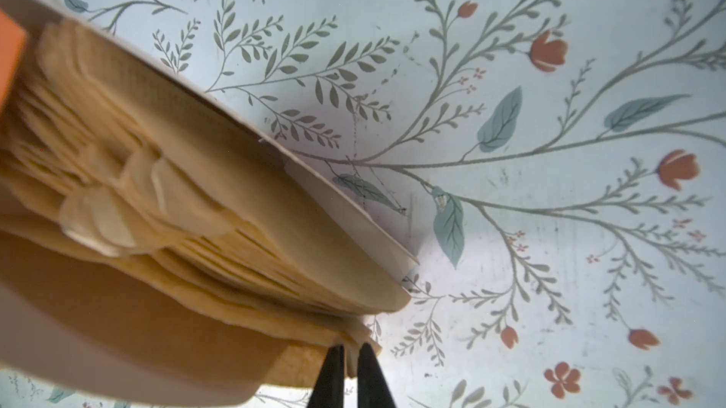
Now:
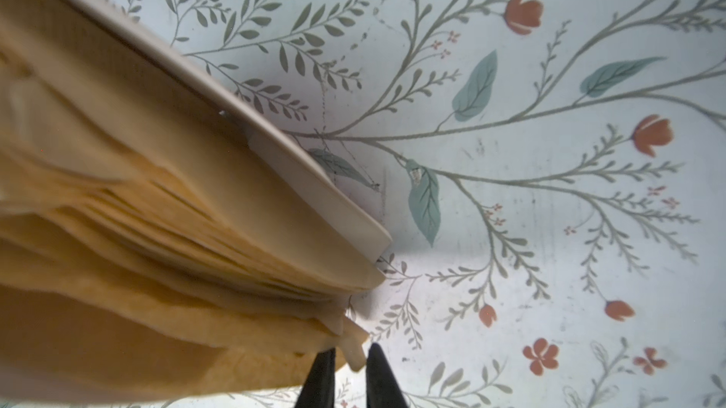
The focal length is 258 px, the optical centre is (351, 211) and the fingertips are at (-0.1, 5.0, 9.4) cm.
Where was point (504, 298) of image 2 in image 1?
[526, 321]
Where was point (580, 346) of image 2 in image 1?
[603, 372]
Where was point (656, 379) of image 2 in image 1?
out of view
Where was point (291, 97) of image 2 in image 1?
[325, 126]
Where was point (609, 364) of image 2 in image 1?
[633, 391]
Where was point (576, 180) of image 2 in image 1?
[599, 211]
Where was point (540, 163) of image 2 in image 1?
[563, 193]
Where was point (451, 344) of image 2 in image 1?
[472, 363]
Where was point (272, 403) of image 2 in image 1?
out of view
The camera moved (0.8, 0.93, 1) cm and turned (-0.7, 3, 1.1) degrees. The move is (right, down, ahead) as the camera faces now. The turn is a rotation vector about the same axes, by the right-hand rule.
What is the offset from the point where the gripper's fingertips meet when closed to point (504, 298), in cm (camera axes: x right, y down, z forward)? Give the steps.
Match in image 1: (526, 321)
Lens distortion: small, but non-square pixels can throw off triangulation
Estimated depth: about 12.6 cm
Right of the camera: about 7.5 cm
Down from the camera: about 4.0 cm
Offset = (right, down, depth) - fingertips = (7.5, 4.0, 12.6) - (-0.1, 5.0, 9.4) = (7.6, -1.0, 3.2) cm
Would closing now pinch that exact spot? no
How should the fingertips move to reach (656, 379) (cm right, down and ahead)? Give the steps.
Match in image 1: out of view, so can't triangulate
Estimated depth: about 11.9 cm
Right of the camera: about 14.1 cm
Down from the camera: about 7.3 cm
Offset = (right, down, depth) - fingertips = (14.1, 7.3, 11.9) - (-0.1, 5.0, 9.4) = (14.2, 2.3, 2.5) cm
Would closing now pinch that exact spot? no
